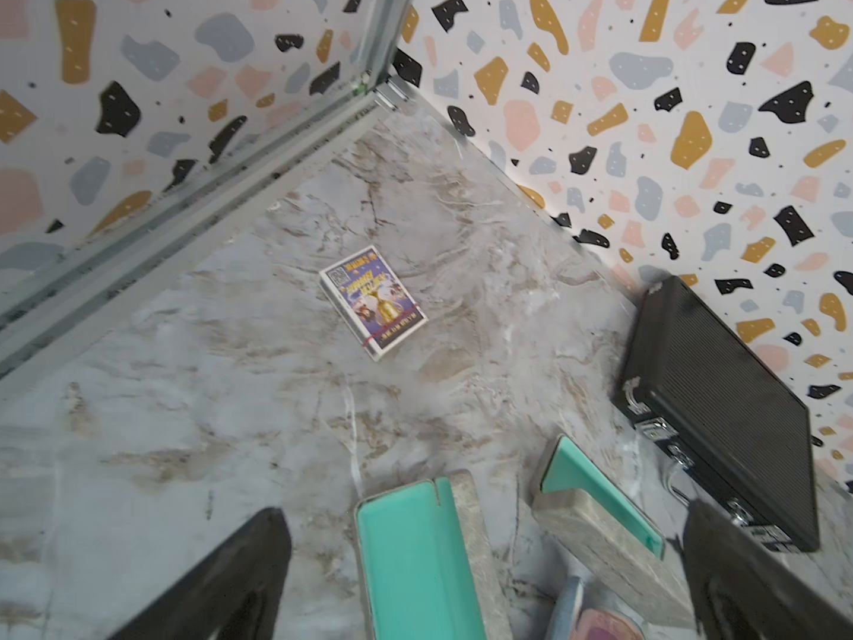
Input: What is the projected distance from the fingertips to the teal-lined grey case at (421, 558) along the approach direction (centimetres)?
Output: about 13.0 cm
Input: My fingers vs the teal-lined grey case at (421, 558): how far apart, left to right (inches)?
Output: left: 1.9 in
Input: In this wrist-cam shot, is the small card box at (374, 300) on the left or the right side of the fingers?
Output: left
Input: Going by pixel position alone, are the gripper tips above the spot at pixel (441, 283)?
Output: no
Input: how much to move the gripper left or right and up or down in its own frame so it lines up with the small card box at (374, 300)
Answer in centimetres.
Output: left: 10.0 cm, then down: 7.8 cm
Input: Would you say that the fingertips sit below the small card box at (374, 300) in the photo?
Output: yes
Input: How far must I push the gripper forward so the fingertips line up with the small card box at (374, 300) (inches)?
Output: about 10.3 in
